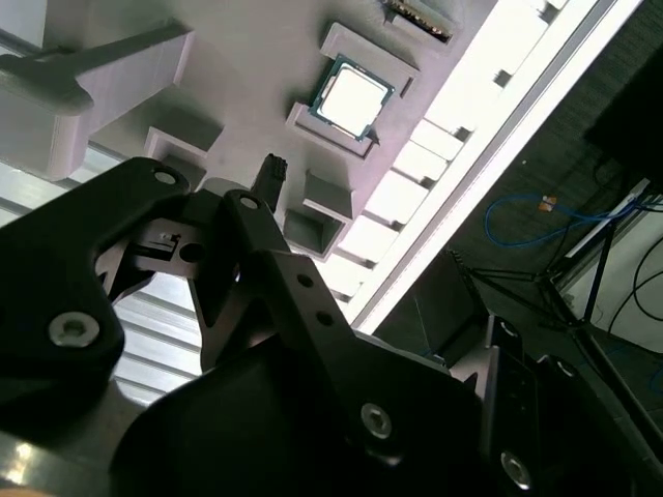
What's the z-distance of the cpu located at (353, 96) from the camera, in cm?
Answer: 23.7 centimetres
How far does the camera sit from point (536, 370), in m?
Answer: 0.112 metres
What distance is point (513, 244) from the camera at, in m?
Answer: 1.336 metres
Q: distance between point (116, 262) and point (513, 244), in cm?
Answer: 140.5 centimetres
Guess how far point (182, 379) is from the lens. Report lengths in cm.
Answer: 40.4 centimetres
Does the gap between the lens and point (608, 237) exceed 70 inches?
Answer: No
